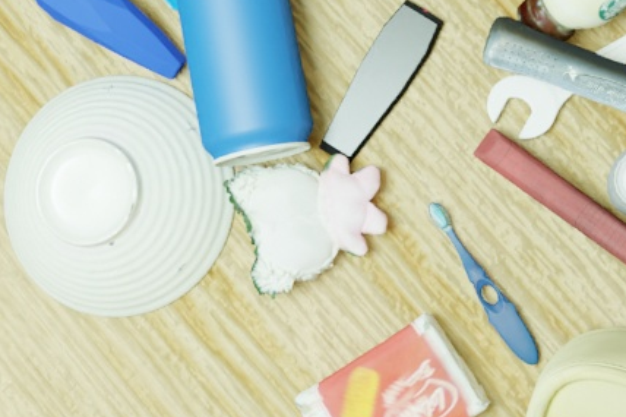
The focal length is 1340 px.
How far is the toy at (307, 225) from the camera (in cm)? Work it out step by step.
Endpoints: (237, 210), (379, 171)
Actual size ~ 10.4 cm
Apparent size = sqrt((379 - 237)**2 + (210 - 171)**2) = 147 px
Distance from the camera = focal length * actual size / apparent size = 1340 * 10.4 / 147 = 94.8 cm
